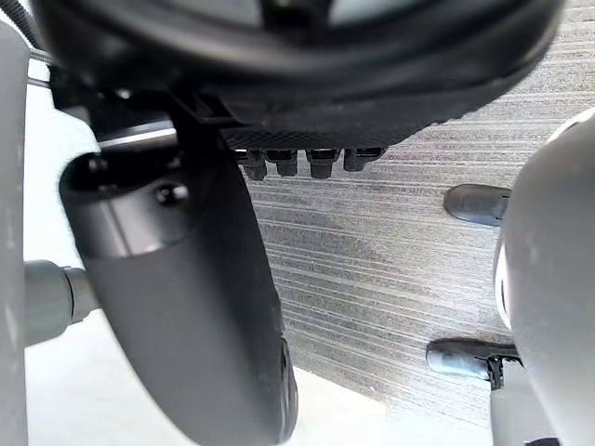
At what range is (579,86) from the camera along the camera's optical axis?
464mm

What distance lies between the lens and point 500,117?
0.518 metres

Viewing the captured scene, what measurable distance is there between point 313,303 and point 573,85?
66.6 cm

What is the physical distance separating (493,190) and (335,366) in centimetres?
52.8

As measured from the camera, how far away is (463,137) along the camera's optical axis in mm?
546

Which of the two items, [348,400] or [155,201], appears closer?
[155,201]

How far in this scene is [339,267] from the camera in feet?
2.224

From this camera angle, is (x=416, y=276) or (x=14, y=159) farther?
(x=416, y=276)

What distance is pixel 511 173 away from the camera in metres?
0.515

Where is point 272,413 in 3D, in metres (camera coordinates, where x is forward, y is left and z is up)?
(0.071, 0.007, -0.048)

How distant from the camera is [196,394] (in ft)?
0.195

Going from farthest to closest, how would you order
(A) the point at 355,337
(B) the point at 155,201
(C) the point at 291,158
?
(A) the point at 355,337, (C) the point at 291,158, (B) the point at 155,201

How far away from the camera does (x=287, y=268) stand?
0.748 m

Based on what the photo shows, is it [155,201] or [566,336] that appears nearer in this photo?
[155,201]

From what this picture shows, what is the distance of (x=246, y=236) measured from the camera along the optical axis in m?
0.062

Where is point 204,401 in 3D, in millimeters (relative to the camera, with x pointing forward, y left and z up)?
(60, 21, -38)

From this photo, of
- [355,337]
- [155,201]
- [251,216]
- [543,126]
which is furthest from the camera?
[355,337]

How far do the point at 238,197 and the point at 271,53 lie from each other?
0.028m

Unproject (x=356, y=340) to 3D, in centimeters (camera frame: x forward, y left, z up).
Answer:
(66.8, -13.2, -27.4)

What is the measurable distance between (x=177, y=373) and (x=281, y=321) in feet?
0.111

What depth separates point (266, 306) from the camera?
69mm

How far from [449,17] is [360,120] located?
2.4cm

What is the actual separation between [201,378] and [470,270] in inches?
24.15
